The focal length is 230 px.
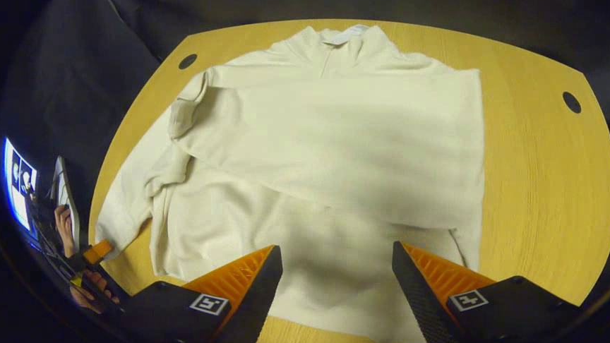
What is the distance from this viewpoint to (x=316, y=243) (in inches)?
8.17

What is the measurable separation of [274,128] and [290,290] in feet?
0.720

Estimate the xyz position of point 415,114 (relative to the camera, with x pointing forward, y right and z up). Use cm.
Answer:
(24.3, 13.4, 7.7)

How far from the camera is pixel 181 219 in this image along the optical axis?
0.822 ft

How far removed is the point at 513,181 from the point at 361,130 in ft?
0.701

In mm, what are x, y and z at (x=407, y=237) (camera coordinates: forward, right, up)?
(199, 99, -78)

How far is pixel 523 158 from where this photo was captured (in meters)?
0.192

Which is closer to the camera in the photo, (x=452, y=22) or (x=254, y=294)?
(x=254, y=294)

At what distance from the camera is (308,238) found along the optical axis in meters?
0.209

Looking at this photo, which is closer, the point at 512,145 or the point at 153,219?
the point at 512,145

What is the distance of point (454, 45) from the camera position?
0.919 feet

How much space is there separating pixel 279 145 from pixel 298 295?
19.5cm

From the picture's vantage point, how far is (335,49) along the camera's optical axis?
323mm

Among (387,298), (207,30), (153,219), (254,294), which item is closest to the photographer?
(254,294)

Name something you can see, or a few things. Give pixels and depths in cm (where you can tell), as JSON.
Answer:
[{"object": "wooden table", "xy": [541, 169]}, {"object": "cream garment", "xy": [335, 169], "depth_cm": 24.0}]

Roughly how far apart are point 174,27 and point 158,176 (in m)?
0.597

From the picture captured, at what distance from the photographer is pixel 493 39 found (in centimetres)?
25.7

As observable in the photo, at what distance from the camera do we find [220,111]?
12.36 inches
